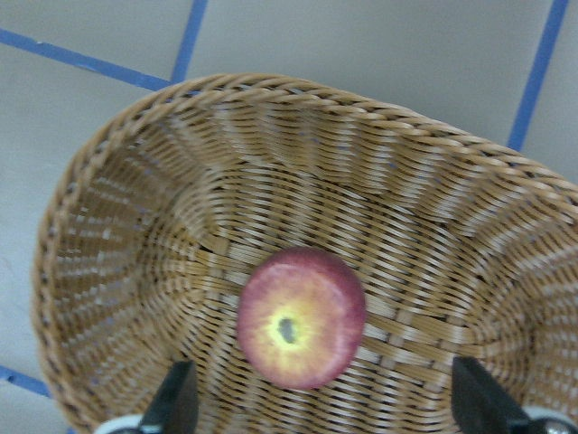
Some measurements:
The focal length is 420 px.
1. How far is the fingertip position from the apple at column 302, row 302?
1: 2 centimeters
2: 3 centimeters
3: 5 centimeters
4: 7 centimeters
4
